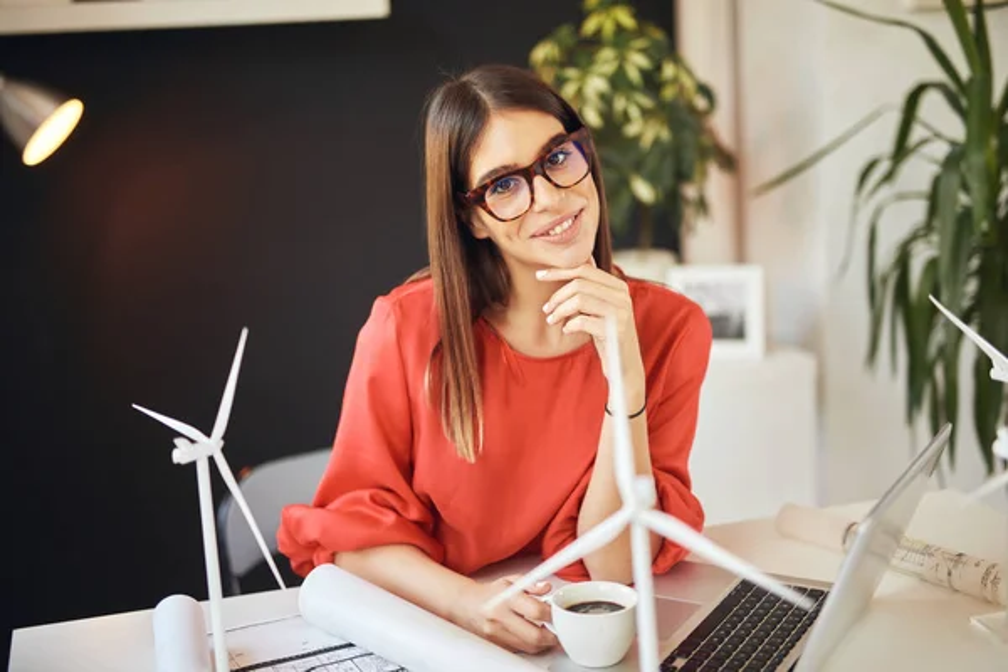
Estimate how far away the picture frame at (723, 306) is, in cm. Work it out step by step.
Edges: (665, 281), (764, 281)
Physical size ~ 28.6 cm
Size in the image = 764 - 665 = 99 px
Focal length ~ 1090 px
Distance = focal length * physical size / size in the image = 1090 * 28.6 / 99 = 314.9 cm
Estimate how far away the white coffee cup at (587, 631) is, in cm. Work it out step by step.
Edges: (551, 624), (635, 624)
Physical size ~ 9.3 cm
Size in the image = 635 - 551 = 84 px
Distance = focal length * physical size / size in the image = 1090 * 9.3 / 84 = 120.7 cm
